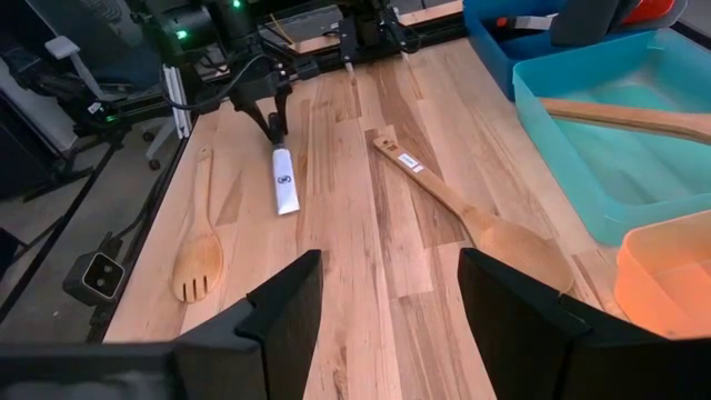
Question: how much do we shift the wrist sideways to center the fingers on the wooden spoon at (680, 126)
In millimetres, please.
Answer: 284 mm right.

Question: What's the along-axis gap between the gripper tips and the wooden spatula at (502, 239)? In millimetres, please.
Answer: 223 mm.

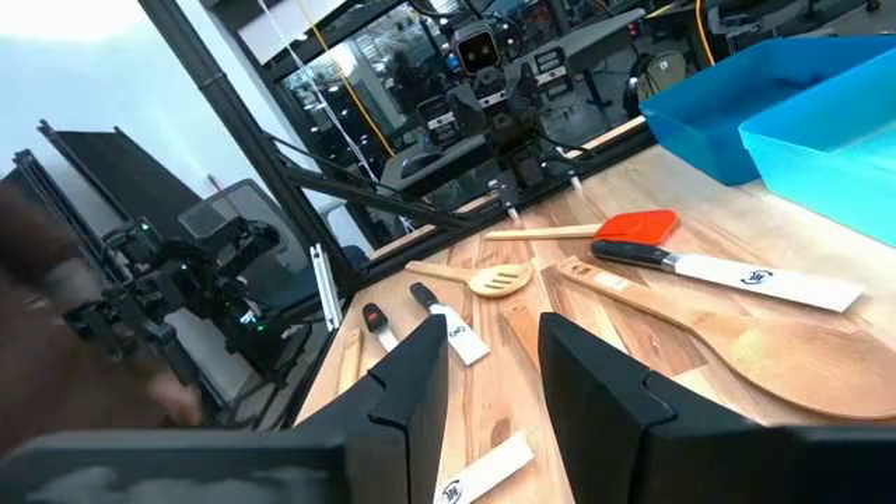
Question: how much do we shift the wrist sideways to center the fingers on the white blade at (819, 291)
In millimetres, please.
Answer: 235 mm right.

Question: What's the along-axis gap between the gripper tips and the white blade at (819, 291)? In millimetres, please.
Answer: 181 mm.

